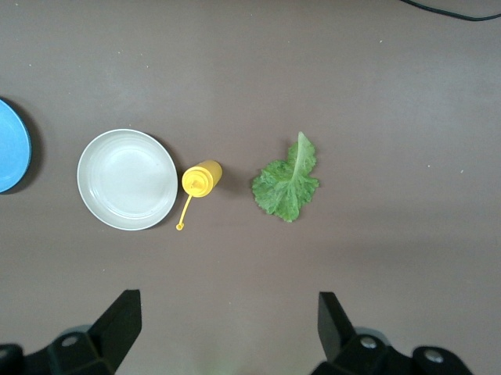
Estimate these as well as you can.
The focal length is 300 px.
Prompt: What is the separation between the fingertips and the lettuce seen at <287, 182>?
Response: 42.3 cm, roughly.

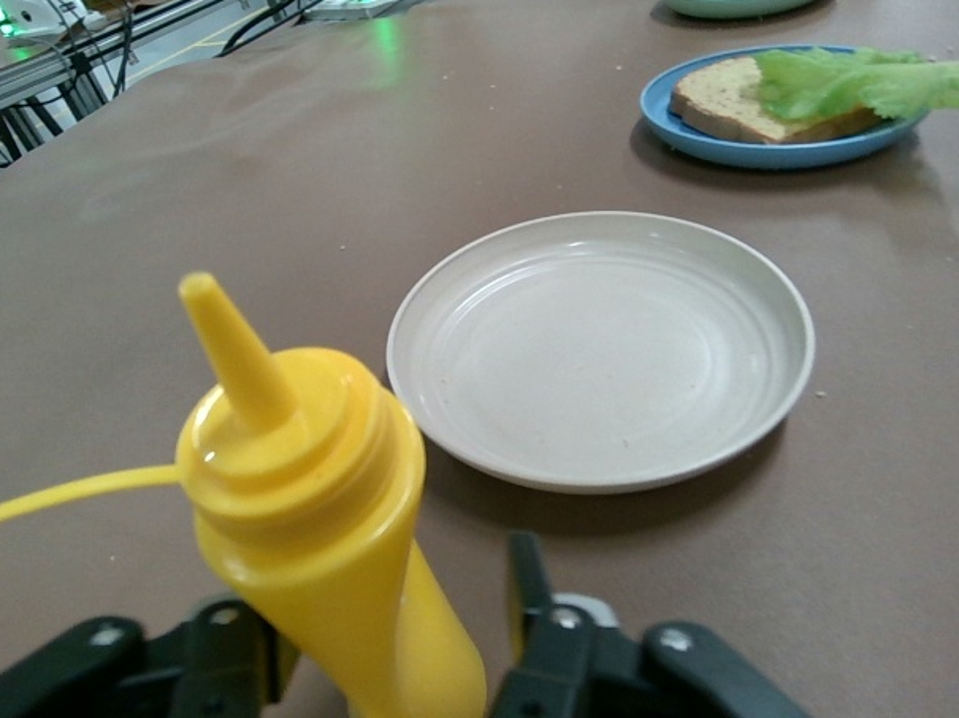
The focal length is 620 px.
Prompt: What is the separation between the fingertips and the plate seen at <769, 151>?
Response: 36.3 cm, roughly.

